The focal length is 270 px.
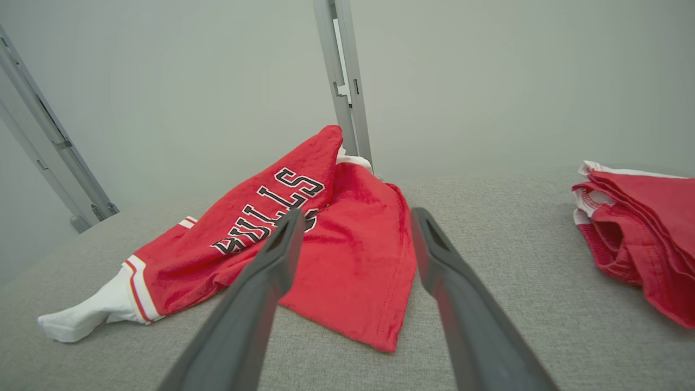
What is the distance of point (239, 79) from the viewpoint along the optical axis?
714 mm

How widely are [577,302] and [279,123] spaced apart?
2.368 feet

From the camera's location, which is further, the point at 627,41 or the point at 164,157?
the point at 164,157

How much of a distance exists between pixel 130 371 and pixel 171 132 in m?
0.793

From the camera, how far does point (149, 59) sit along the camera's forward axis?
731 mm

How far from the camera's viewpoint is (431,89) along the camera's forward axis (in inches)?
24.82

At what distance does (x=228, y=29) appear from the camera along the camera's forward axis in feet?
2.160

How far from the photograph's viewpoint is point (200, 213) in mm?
460

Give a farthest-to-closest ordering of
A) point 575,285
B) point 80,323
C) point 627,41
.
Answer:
point 627,41 > point 80,323 > point 575,285

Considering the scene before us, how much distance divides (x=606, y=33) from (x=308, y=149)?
65.2 cm

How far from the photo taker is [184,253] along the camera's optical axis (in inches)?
12.35

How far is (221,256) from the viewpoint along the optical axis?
0.991 ft

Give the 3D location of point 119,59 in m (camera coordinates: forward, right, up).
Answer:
(0.746, -0.659, 0.385)

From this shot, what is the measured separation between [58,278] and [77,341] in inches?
7.22

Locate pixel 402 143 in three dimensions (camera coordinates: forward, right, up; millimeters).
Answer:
(707, 146, 131)

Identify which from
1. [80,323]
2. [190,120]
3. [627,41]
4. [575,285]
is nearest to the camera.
[575,285]

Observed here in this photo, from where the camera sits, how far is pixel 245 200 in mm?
362

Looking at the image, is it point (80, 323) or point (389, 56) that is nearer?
point (80, 323)

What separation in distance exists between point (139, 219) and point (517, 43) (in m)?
0.842

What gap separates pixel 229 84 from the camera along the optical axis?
2.380 feet

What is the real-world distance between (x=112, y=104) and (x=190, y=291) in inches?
35.01

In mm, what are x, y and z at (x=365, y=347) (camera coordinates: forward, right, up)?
(201, 14, -117)

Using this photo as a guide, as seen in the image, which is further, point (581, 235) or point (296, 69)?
point (296, 69)
